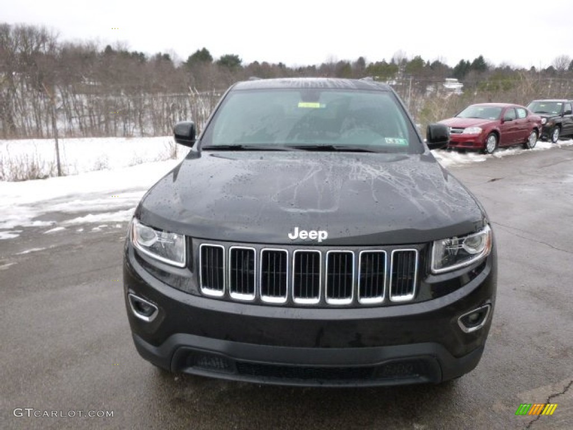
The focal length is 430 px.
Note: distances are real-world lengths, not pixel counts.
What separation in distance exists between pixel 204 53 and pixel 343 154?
2851 inches

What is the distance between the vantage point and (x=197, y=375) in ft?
6.63

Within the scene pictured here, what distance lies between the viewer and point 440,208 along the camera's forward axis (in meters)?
2.12

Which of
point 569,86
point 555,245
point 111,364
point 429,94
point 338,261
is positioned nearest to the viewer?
point 338,261

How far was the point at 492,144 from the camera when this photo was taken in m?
14.0

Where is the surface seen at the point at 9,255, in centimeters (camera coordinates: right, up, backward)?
(-302, -44, -466)

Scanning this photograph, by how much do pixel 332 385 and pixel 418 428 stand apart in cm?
68

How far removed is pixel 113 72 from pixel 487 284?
43.1 metres

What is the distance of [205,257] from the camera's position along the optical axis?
1.98 metres

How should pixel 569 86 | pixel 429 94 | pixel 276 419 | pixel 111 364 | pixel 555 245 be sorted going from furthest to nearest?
pixel 569 86 → pixel 429 94 → pixel 555 245 → pixel 111 364 → pixel 276 419

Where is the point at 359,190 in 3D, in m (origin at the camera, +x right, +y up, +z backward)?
(0.38, 0.13, -2.24)

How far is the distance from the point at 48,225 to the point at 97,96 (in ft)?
117

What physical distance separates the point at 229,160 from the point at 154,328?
123cm

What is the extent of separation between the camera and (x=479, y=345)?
6.97ft

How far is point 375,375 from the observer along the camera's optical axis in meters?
1.95

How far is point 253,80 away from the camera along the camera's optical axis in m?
4.36

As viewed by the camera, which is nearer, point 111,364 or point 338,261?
point 338,261

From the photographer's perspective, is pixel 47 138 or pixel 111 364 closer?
pixel 111 364

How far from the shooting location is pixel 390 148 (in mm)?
3137

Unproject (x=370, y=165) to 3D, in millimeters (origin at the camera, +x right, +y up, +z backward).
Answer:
(533, 313, -2705)

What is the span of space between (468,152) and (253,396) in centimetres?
1355

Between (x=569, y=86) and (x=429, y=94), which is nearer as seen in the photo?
(x=429, y=94)

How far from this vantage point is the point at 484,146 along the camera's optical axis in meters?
13.7
